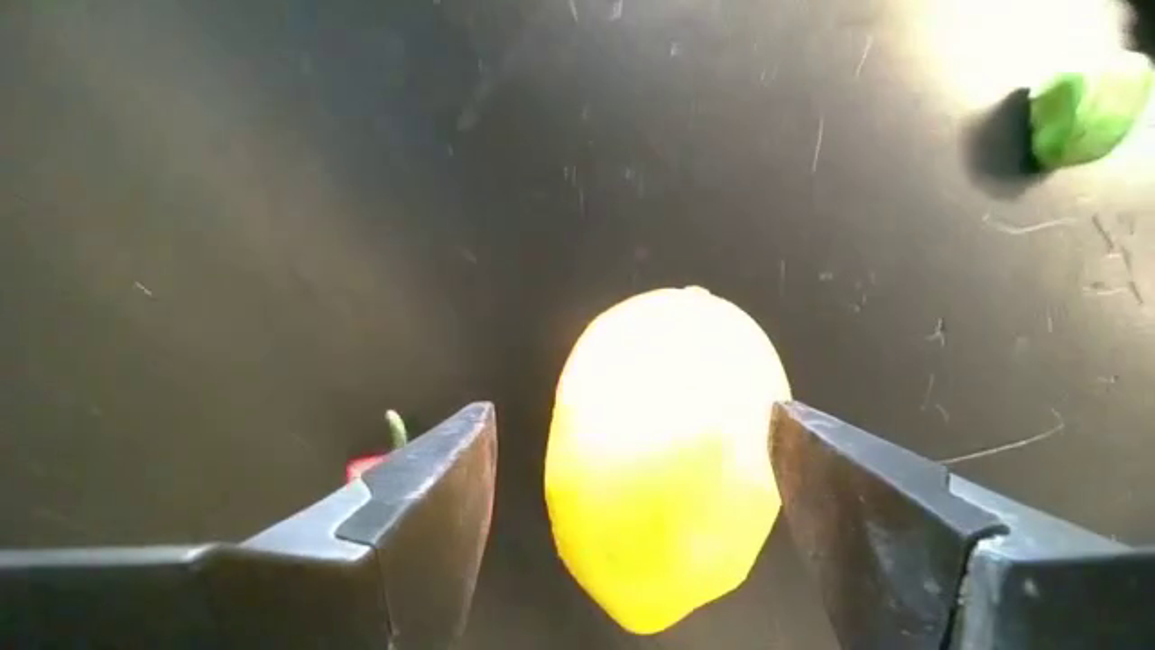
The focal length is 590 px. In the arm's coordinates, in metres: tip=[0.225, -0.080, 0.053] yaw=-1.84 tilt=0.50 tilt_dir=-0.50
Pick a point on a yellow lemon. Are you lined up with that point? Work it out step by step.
Yellow lemon: at (663, 504)
Spot straight below the gripper: (631, 424)
Error right in the picture ≈ 0.006 m
Error up in the picture ≈ -0.016 m
Picture right, in the arm's axes = (cos(yaw), sin(yaw)) = (cos(-1.84), sin(-1.84)) = (-0.266, -0.964)
Picture up, in the arm's axes = (-sin(yaw), cos(yaw)) = (0.964, -0.266)
Move = error right × picture right + error up × picture up = 0.006 × (-0.266, -0.964) + (-0.016) × (0.964, -0.266) = (-0.017, -0.002) m
New position = tip + move = (0.225, -0.080) + (-0.017, -0.002) = (0.208, -0.082) m
Length of the move = √((-0.017)² + (-0.002)²) = 0.017 m
Lined up (within 0.02 m)? 0.017 < 0.02, so yes
